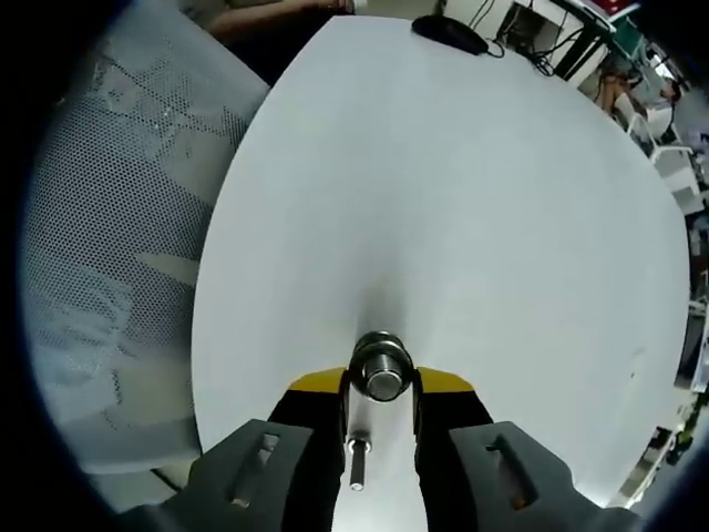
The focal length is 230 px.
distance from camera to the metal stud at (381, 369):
106 millimetres
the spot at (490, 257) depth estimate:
176 millimetres
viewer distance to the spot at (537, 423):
160 millimetres
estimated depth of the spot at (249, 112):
198 millimetres
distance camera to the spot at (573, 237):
179 millimetres
